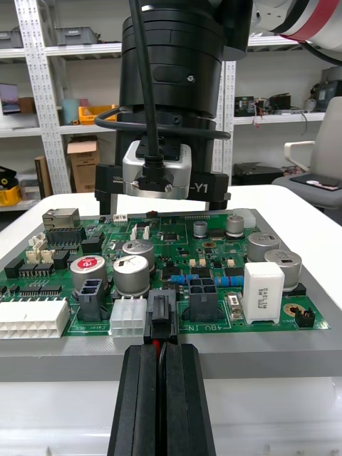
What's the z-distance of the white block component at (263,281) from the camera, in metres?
approximately 0.114 metres
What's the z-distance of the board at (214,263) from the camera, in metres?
approximately 0.174 metres
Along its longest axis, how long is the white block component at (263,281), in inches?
approximately 1.0 inches
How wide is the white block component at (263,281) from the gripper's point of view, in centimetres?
approximately 1.6 centimetres
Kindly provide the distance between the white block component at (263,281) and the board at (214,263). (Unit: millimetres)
approximately 61 millimetres
